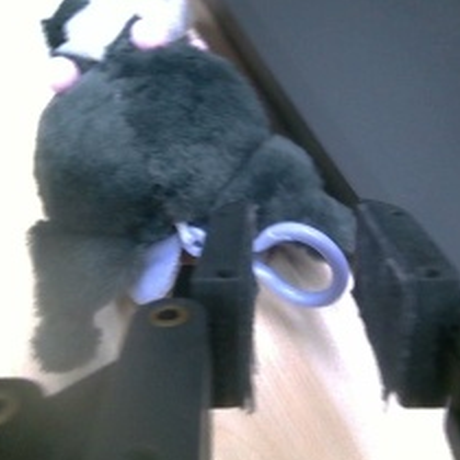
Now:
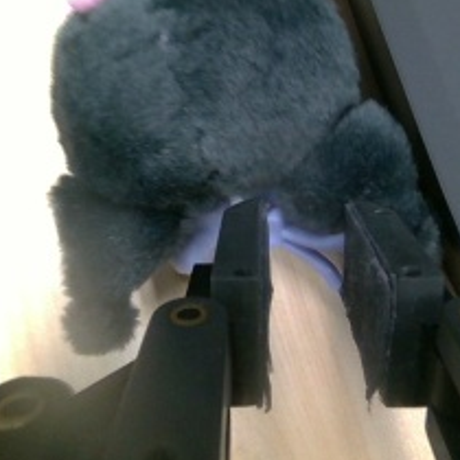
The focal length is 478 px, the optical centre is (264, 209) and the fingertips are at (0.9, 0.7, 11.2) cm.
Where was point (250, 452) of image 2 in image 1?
[234, 455]
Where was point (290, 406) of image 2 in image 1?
[273, 410]
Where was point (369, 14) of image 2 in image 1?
[275, 83]
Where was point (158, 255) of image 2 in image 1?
[117, 272]
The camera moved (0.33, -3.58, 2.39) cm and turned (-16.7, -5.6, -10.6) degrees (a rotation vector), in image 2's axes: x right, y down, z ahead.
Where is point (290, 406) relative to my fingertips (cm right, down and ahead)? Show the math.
Match in image 1: (273, 410)
Lens distortion: small
Without the rotation = (273, 410) rotated by (16.7, 5.6, 10.6) degrees = (295, 264)
Parallax in y = 264 - 406 = -142 px
Pixels from centre = 264 - 209 = 55 px
Depth = (focal length · move down - pixels from centre · move ahead) / parallax = (478 · (-3.58) - 55 · 2.39) / (-142) = (-1711.24 - 131.45) / (-142) = -1842.69 / (-142) = 13.0 cm
Right of the camera = (x - centre x) · depth / focal length = (290 - 264) · 13.0 / 478 = 0.7 cm
Down from the camera = (y - centre y) · depth / focal length = (406 - 209) · 13.0 / 478 = 5.4 cm
Offset = (right, down, depth) - fingertips = (0.7, 5.4, 13.0) - (0.9, 0.7, 11.2) = (-0.2, 4.7, 1.8) cm
Would closing now pinch that exact spot? no
